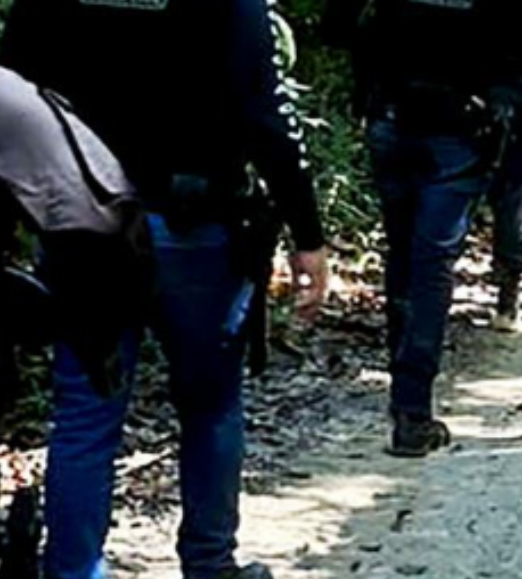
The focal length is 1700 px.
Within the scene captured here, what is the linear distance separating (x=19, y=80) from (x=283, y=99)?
5.59 feet

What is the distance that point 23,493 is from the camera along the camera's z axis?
292cm

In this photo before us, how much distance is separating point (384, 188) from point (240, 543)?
5.18ft

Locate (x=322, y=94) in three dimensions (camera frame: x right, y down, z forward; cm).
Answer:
(40, -126, 1092)

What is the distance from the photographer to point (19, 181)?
261cm

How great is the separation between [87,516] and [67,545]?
9 centimetres

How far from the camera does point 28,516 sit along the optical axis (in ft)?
9.35

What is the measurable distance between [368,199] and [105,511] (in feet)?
21.2

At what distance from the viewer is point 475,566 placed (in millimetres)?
5256

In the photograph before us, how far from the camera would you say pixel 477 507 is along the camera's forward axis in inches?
229

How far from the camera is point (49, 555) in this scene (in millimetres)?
4405

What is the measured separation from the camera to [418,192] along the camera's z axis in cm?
634

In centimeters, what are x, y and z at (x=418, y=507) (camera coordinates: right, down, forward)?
(54, 74, 588)

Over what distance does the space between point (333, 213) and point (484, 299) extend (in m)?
1.30

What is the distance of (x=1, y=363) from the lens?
2705mm

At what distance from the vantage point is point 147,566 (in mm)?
5334

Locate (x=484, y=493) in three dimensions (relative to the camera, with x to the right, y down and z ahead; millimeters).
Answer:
(776, 706, 5966)
